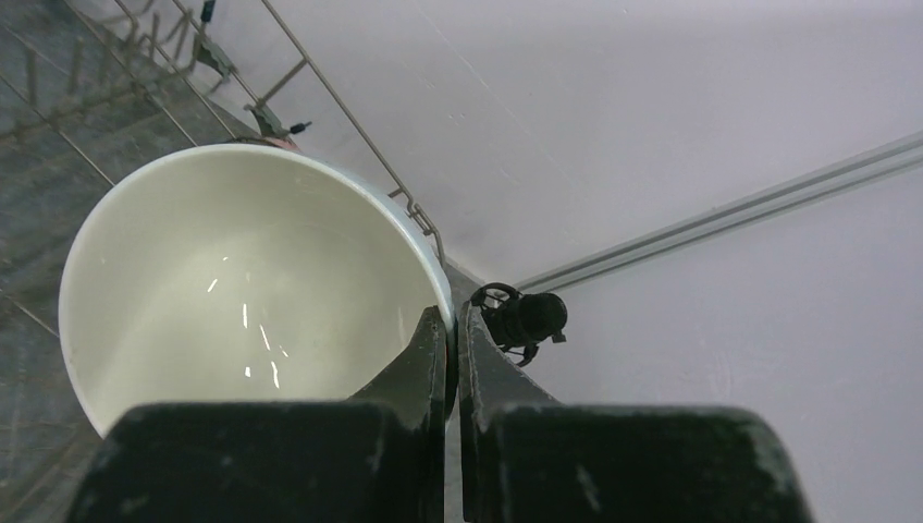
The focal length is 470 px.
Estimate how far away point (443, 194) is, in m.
0.680
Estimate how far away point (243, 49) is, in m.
0.509
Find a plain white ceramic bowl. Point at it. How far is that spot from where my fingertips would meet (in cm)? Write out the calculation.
Where the fingertips would meet: pixel (454, 316), depth ≈ 15.0 cm
Plain white ceramic bowl: pixel (255, 277), depth ≈ 17.6 cm
Ahead = object depth - fingertip depth = 17.6 - 15.0 = 2.6 cm
Right of the fingertips ≈ -7.5 cm
Down from the fingertips ≈ -1.1 cm
Straight-line distance = √(ahead² + right² + down²) = √(2.6² + (-7.5)² + (-1.1)²) = 8.0 cm
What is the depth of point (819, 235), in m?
0.596
